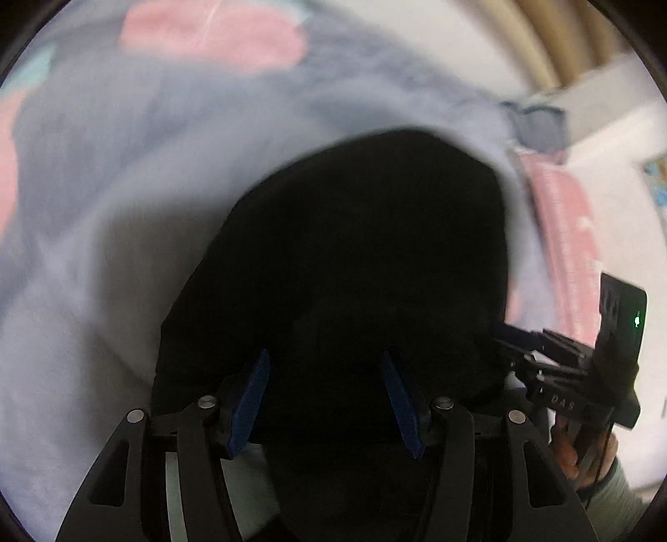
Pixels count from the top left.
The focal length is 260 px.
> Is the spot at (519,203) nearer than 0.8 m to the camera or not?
yes
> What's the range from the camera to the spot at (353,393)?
0.120 m
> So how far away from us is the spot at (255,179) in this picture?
0.139 m
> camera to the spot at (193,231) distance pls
0.116 m
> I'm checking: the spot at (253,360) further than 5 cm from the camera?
yes
